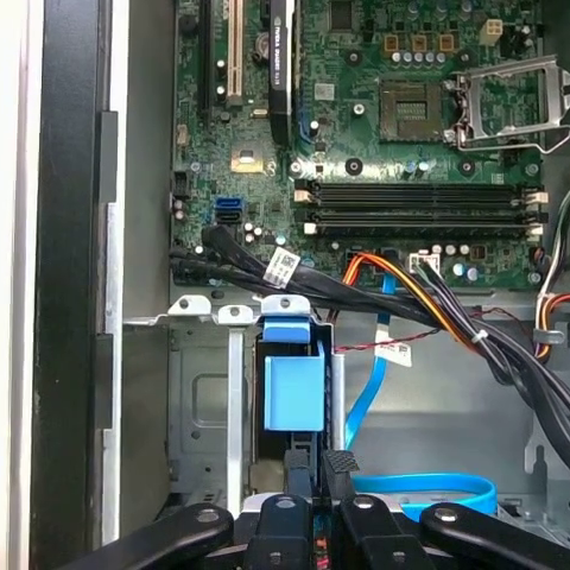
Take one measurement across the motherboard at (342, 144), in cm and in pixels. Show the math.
Actual size ~ 22.9 cm
Endpoints: (175, 144), (531, 144)
Apparent size = 531 - 175 = 356 px
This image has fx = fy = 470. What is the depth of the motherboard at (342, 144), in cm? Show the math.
Depth = focal length * actual size / apparent size = 470 * 22.9 / 356 = 30.2 cm
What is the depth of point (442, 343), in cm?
32.5
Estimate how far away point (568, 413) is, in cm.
22.3
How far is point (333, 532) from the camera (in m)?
0.118
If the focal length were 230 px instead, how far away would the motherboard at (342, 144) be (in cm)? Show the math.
Depth = focal length * actual size / apparent size = 230 * 22.9 / 356 = 14.8 cm
